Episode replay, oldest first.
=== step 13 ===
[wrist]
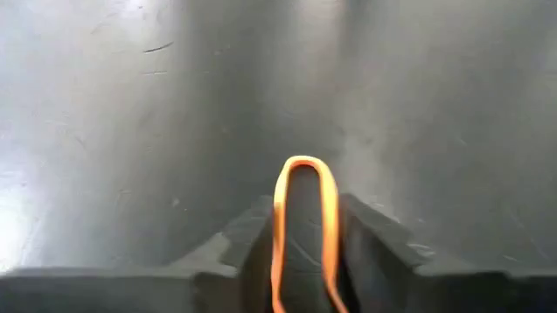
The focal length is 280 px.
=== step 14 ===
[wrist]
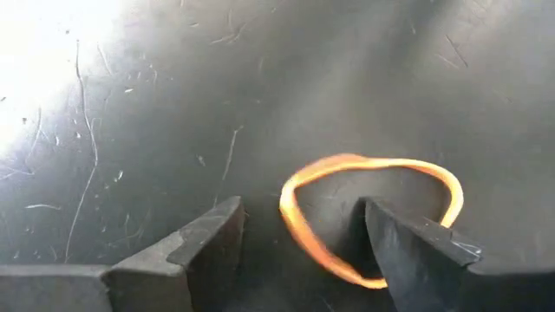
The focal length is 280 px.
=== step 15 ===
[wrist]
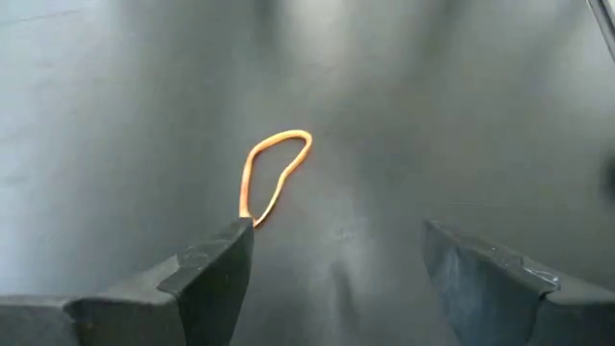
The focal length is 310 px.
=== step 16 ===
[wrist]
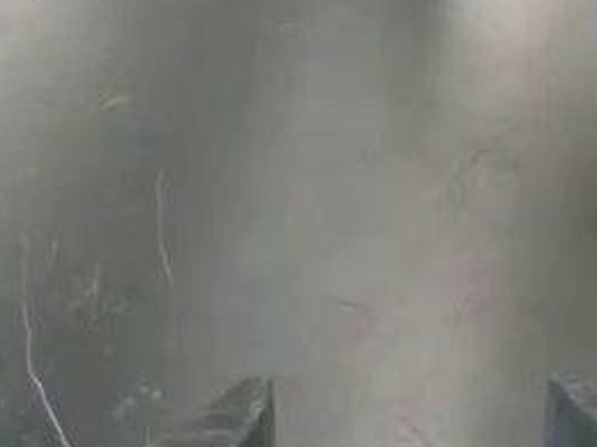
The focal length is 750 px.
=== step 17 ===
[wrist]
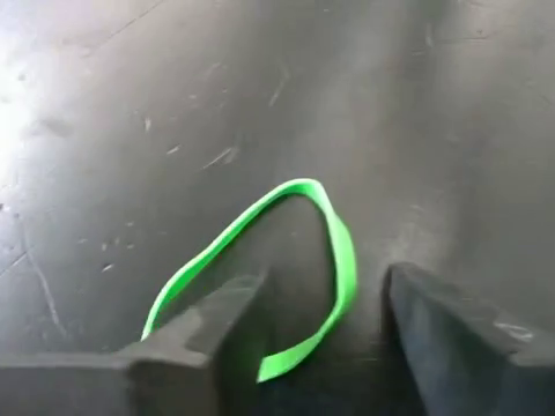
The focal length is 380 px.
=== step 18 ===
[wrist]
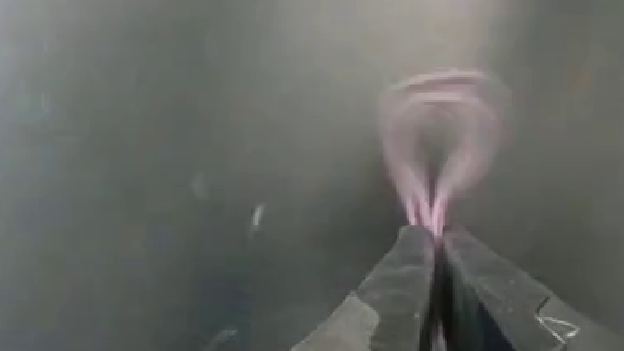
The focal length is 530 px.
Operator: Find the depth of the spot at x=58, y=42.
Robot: approximately 0.147 m
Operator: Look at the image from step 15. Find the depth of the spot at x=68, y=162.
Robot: approximately 0.221 m
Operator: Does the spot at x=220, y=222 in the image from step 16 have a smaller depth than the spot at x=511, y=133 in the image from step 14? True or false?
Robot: false
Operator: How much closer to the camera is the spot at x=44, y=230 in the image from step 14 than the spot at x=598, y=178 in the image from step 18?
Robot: 0.026 m
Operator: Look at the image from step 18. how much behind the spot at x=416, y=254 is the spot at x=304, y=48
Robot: approximately 0.050 m
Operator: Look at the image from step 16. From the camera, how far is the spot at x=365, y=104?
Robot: approximately 0.342 m
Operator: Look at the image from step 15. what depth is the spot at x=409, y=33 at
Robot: approximately 0.272 m
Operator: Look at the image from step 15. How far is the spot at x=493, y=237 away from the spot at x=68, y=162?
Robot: approximately 0.305 m
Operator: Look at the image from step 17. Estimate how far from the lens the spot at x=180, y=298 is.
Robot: approximately 0.105 m
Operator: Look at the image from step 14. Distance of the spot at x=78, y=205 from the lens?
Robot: approximately 0.108 m
